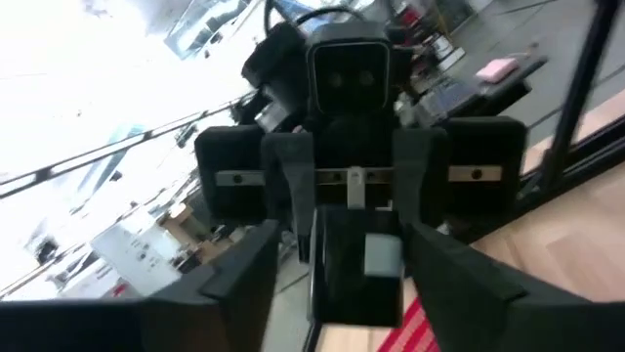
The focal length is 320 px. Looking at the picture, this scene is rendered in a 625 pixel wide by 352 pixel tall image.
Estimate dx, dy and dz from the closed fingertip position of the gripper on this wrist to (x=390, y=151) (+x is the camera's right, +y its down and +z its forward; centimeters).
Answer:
(3.4, -3.6, 7.8)

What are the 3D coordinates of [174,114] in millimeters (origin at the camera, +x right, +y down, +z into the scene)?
(-1900, -862, 4244)

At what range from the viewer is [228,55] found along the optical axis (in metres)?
4.142

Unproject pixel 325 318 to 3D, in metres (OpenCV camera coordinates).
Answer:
(0.003, 0.043, 0.098)

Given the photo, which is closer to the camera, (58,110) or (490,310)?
(490,310)

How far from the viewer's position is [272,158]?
17.0 cm

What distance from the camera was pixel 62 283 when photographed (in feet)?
12.508

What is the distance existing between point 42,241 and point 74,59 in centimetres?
234.6

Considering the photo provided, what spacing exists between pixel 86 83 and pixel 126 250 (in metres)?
2.244

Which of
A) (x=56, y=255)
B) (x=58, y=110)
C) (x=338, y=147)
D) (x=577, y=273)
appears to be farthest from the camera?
(x=56, y=255)

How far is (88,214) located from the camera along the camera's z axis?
3.991m

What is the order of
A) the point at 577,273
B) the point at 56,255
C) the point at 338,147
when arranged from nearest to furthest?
1. the point at 338,147
2. the point at 577,273
3. the point at 56,255

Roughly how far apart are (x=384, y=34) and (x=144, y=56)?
3875 millimetres

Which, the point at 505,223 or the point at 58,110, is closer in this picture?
the point at 505,223

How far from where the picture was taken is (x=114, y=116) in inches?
141.84

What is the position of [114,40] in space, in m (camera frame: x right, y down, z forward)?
(-1.889, -1.301, 2.946)

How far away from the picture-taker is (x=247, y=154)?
18.9 cm

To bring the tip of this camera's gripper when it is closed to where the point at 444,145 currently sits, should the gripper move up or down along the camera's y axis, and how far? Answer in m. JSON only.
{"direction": "up", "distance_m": 0.036}

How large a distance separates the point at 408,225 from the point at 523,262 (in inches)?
16.13

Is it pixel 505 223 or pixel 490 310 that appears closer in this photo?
pixel 490 310

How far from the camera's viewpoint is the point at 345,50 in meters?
0.173

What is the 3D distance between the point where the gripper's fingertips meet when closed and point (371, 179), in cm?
8.0

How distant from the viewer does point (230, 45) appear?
13.345ft

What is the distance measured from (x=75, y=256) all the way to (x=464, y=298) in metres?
4.971

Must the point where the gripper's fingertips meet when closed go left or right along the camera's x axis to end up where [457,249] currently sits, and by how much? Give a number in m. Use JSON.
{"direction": "right", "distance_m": 0.027}

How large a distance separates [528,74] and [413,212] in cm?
86.5

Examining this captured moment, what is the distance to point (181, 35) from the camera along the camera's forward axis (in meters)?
3.473
